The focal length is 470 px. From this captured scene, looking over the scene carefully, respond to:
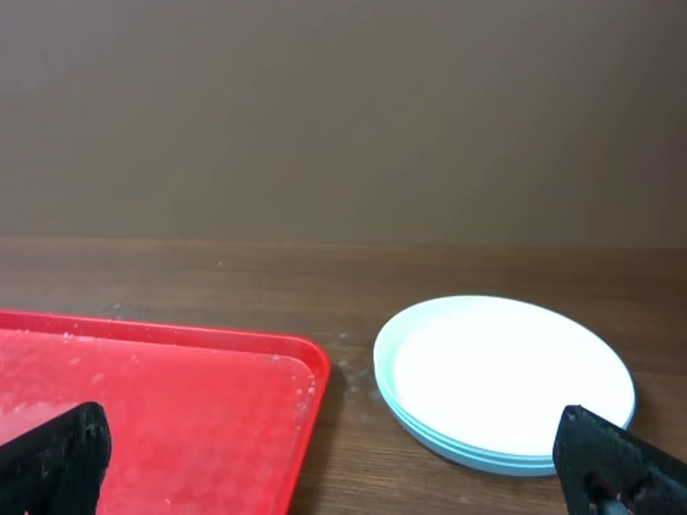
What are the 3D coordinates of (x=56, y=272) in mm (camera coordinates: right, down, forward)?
(-372, 19, 589)

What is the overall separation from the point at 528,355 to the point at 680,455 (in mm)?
123

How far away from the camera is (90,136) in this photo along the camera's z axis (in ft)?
2.032

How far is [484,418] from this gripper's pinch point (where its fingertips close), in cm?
28.1

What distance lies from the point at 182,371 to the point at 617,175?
20.92 inches

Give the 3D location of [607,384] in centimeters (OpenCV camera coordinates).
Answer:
(19.9, 9.5, 35.2)

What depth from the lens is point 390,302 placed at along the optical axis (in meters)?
0.500

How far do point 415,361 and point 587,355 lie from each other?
139mm

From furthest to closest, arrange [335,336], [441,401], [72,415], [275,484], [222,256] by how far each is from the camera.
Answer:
[222,256], [335,336], [441,401], [275,484], [72,415]

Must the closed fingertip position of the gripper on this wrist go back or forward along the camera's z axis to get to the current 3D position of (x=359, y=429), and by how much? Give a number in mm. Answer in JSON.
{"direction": "forward", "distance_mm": 244}

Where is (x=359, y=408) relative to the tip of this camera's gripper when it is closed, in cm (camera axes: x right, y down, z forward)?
(1.5, 8.2, 26.6)

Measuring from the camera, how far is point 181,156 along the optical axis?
616 mm

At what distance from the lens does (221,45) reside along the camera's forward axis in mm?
547

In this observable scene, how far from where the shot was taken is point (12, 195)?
0.678 metres

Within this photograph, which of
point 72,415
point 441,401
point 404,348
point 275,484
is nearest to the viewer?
point 72,415

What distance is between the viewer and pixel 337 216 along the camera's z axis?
2.055ft

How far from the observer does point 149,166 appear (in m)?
0.629

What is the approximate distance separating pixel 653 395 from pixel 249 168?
495 millimetres

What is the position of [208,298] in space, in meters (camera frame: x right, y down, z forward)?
(-0.152, 0.046, 0.520)

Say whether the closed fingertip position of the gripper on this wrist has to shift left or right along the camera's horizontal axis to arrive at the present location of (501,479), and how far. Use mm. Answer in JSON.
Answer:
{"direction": "right", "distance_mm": 104}

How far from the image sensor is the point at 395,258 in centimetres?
59.9

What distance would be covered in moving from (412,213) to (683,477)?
554 millimetres

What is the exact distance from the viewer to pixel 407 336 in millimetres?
411

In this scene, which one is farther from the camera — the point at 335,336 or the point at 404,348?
the point at 335,336

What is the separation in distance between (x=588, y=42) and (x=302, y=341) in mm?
437

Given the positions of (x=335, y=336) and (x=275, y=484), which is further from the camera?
(x=335, y=336)

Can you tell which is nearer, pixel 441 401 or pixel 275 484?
pixel 275 484
